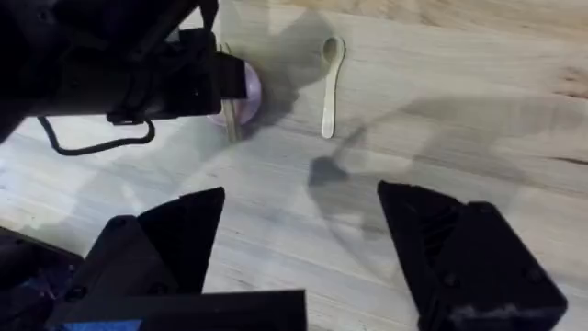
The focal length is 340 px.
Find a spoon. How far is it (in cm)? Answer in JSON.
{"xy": [333, 46], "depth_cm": 36.3}
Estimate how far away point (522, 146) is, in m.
0.33
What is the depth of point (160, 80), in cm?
23.8
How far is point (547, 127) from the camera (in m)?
0.32
